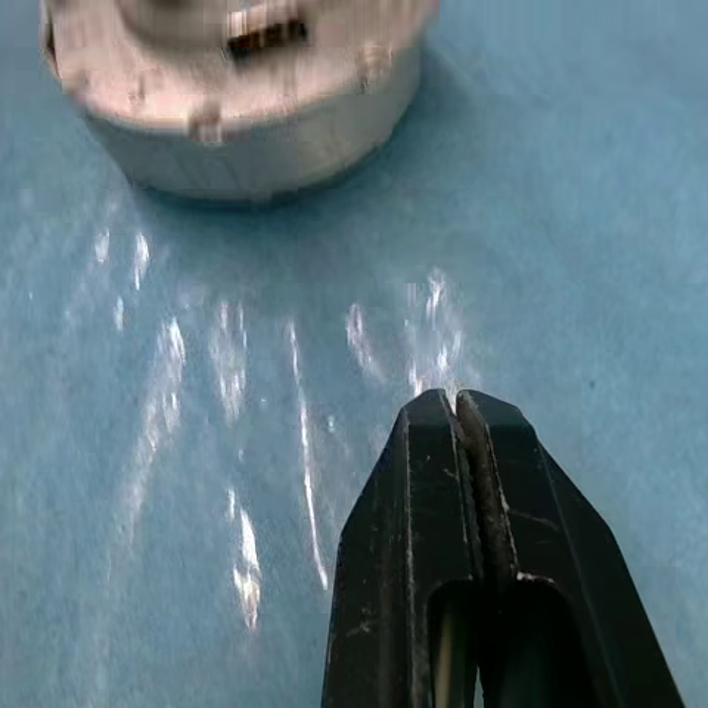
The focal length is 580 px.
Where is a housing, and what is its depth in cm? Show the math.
Location: (239, 103)
Opposite edges: (73, 100), (410, 100)
Size in the image = 410 - 73 = 337 px
True size: about 8.0 cm
Depth = focal length * true size / size in the image = 580 * 8.0 / 337 = 13.8 cm
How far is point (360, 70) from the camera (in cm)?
12.8
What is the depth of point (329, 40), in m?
0.13
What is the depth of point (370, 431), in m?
0.12
